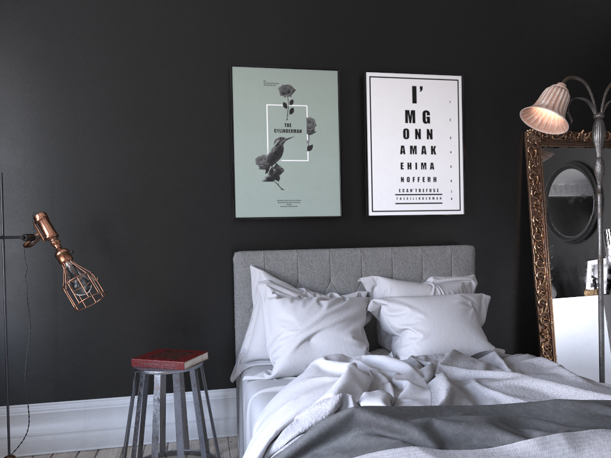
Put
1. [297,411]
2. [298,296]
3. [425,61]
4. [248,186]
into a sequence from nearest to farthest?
[297,411] → [298,296] → [248,186] → [425,61]

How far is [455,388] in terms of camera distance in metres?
2.28

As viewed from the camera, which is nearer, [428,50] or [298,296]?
[298,296]

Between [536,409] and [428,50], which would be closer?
[536,409]

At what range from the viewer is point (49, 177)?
3.49 meters

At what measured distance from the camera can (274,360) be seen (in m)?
3.06

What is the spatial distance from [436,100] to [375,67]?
0.53 metres

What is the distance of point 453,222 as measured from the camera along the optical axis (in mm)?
4064

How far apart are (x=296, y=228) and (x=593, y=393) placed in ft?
7.12

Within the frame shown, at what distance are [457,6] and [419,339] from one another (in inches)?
102

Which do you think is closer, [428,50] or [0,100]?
[0,100]

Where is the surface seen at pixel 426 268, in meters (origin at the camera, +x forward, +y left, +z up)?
(3.84, -0.88, -0.21)

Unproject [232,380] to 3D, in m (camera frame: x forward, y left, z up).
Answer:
(3.37, 0.47, -0.90)

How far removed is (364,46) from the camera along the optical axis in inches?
154

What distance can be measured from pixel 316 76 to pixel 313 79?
0.10 feet

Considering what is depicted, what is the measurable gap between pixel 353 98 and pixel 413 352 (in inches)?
74.5

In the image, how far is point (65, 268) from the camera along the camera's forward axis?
2.77m

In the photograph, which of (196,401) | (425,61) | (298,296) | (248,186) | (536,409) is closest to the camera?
(536,409)

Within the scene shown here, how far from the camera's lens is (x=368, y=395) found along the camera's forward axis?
7.00 ft

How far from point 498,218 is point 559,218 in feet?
1.60

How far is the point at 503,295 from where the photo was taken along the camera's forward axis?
4.15 metres

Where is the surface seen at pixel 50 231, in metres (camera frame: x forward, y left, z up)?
(2.81, 1.36, 0.05)

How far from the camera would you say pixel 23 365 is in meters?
3.47
